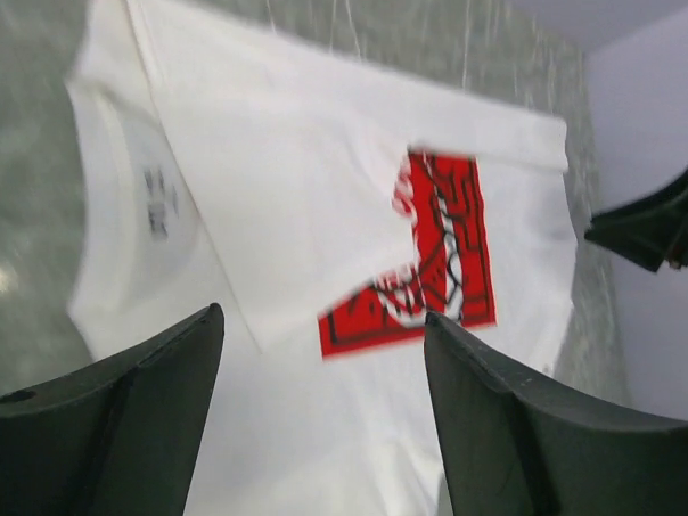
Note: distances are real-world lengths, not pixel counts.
Q: I'd like to know the distance between pixel 431,351 and pixel 498,97. Use a full sentence.
A: Pixel 498,97 lies at a distance from pixel 431,351 of about 56.1 centimeters.
Q: how about pixel 431,351, is it farther than 29 centimeters from the camera
A: nope
Q: Can you tell me which is farther away, pixel 270,406 or pixel 498,97? Use a full sentence.
A: Seen from the camera, of pixel 270,406 and pixel 498,97 the further one is pixel 498,97.
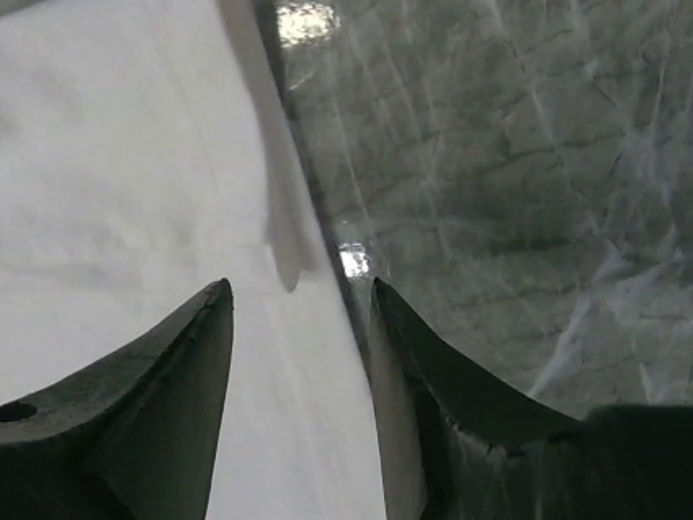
Q: I'd like to know the distance between pixel 414,48 and pixel 95,476. Use a full sentence.
A: Pixel 95,476 lies at a distance from pixel 414,48 of about 11.8 centimeters.
Q: how about pixel 221,82, is it farther than 30 centimeters from the camera
A: nope
Q: Can you tell me which is farther away, pixel 605,434 or pixel 414,48? Use a full sentence.
A: Seen from the camera, of pixel 605,434 and pixel 414,48 the further one is pixel 414,48.
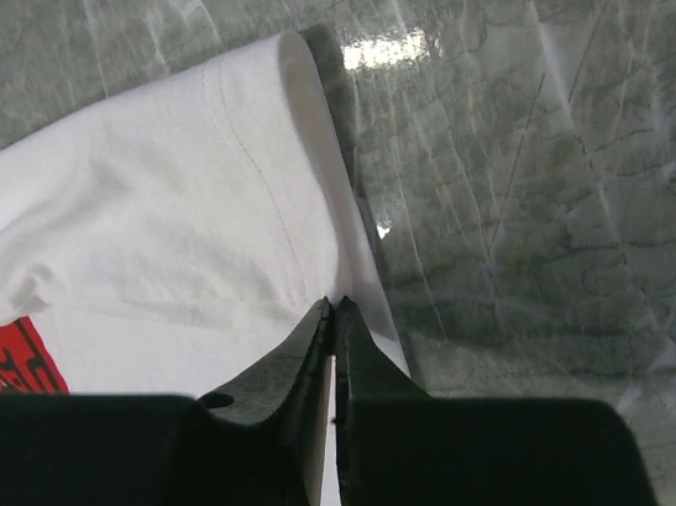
Q: I'd like to know the distance between pixel 587,94 and pixel 592,499. Use a full sentence.
A: Pixel 592,499 lies at a distance from pixel 587,94 of about 9.2 centimeters.
Q: how about pixel 66,198, is it farther than 40 centimeters from the camera
A: nope
Q: Can you tell me which is farther away, pixel 64,312 or pixel 235,340? Use a full sentence.
A: Seen from the camera, of pixel 64,312 and pixel 235,340 the further one is pixel 64,312.
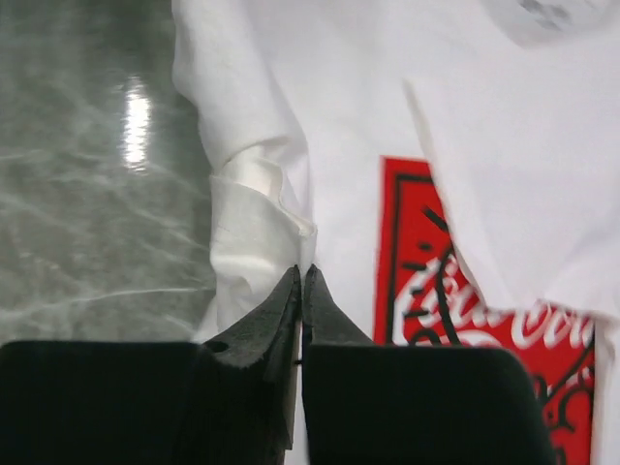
Q: I'd like to know the distance between pixel 252,165 and pixel 571,213. Use a full sentence.
A: Pixel 571,213 lies at a distance from pixel 252,165 of about 26.3 centimeters.
Q: how about pixel 571,213, is it farther than 50 centimeters from the camera
A: nope
Q: Can you tell me which is farther away, pixel 252,165 or pixel 92,46? Use a full sentence.
A: Seen from the camera, of pixel 252,165 and pixel 92,46 the further one is pixel 92,46.
